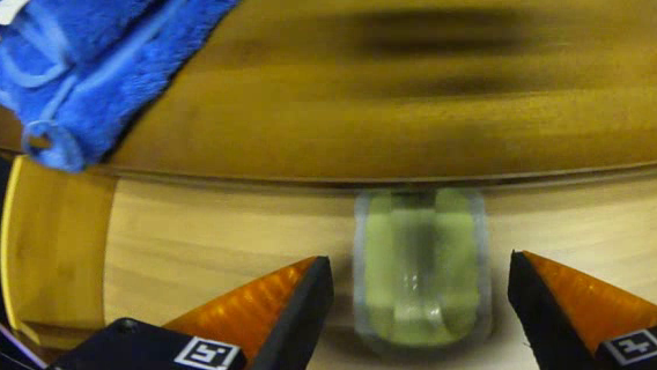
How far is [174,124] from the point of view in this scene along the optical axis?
0.15 m

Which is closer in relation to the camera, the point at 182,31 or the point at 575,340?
the point at 575,340

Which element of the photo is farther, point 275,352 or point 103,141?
point 103,141

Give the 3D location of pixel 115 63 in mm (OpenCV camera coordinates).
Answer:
(-94, -50, 134)

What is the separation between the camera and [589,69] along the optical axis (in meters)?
0.10

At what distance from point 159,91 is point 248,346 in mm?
125

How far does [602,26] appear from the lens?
10.6 centimetres

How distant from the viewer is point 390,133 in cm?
11.9

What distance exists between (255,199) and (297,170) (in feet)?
0.43

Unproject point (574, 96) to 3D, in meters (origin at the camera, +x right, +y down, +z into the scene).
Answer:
(0.080, -0.031, 0.102)

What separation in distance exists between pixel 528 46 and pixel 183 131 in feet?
0.46

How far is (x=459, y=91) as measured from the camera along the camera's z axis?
0.381ft

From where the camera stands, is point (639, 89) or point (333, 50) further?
point (333, 50)

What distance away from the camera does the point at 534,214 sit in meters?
0.20

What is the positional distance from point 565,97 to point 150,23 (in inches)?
6.61

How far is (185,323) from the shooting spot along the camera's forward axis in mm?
103

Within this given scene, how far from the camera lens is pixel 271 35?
15.2 cm

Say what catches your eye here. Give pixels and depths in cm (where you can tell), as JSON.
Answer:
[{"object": "countertop", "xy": [478, 69], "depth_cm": 11.7}, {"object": "green container", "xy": [420, 267]}]
